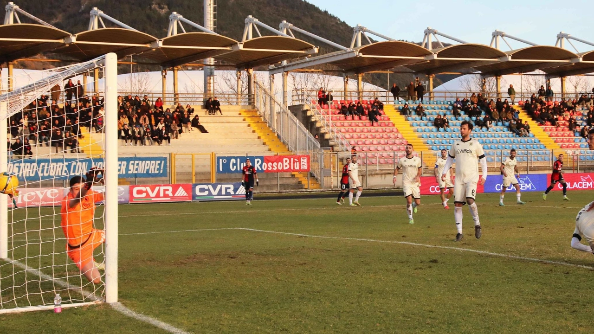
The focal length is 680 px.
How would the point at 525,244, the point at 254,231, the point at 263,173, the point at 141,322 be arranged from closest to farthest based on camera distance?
the point at 141,322 → the point at 525,244 → the point at 254,231 → the point at 263,173

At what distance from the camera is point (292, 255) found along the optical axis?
11820 millimetres

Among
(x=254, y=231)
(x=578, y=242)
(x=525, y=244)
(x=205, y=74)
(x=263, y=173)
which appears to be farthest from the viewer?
(x=205, y=74)

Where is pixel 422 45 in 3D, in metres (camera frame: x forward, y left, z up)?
(46.59, -8.64, 8.38)

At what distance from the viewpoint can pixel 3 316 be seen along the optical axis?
25.2 feet

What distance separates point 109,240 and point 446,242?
23.4 ft

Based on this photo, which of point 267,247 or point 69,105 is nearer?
point 267,247

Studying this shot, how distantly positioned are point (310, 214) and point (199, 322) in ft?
48.5

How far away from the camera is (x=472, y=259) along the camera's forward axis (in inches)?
425

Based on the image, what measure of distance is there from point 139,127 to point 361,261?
89.3ft

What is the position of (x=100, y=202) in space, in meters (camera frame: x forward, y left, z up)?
(9.81, 2.85, -0.51)

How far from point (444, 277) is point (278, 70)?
36889 mm

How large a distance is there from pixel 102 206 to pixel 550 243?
17.4 m

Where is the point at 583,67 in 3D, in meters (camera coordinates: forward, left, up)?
(49.56, -20.94, 7.32)

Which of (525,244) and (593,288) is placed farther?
(525,244)

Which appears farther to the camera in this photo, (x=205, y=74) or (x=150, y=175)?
(x=205, y=74)

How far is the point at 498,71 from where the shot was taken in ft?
164

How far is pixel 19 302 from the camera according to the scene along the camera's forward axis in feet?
27.8

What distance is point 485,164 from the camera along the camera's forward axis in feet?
47.1

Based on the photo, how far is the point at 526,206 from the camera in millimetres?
23594

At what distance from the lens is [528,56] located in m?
45.7

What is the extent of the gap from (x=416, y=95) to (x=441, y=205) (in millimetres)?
23055

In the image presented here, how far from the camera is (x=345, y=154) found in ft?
120
